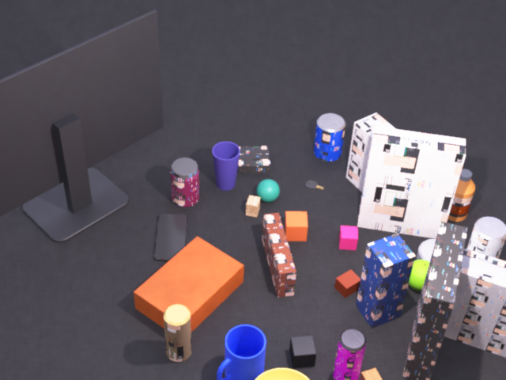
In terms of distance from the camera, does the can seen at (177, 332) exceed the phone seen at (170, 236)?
No
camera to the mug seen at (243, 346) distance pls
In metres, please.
1.73 meters
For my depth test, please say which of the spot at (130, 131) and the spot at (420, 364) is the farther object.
The spot at (130, 131)
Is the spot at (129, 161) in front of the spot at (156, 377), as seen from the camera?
No
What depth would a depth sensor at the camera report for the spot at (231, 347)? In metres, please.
1.71 meters
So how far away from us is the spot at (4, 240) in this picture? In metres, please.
1.96 meters
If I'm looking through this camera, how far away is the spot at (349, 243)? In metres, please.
1.96 meters
